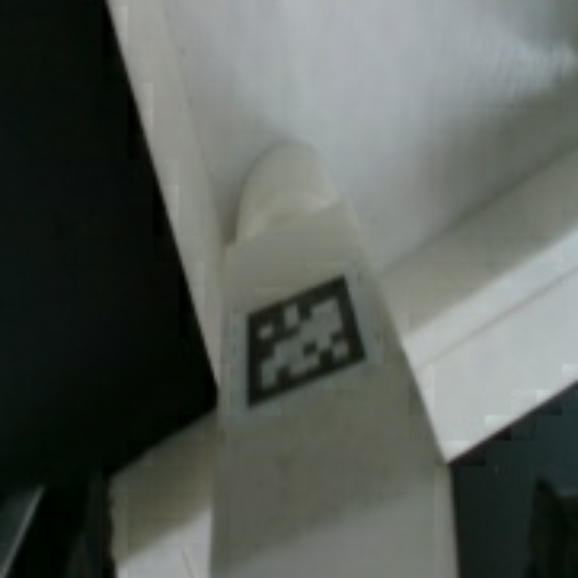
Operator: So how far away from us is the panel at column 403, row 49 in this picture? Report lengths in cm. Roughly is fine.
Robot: I'd estimate 15 cm.
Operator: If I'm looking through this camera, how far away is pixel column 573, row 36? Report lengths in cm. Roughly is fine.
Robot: Maybe 15 cm.
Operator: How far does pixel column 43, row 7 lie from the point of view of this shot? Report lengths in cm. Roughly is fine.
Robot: About 14 cm from the camera.
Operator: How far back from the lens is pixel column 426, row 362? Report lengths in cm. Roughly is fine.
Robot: The depth is 14 cm.
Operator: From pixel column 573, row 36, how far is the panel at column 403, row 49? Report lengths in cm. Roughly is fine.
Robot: I get 5 cm.
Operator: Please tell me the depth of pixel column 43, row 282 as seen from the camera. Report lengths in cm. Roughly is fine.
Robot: Maybe 16 cm.
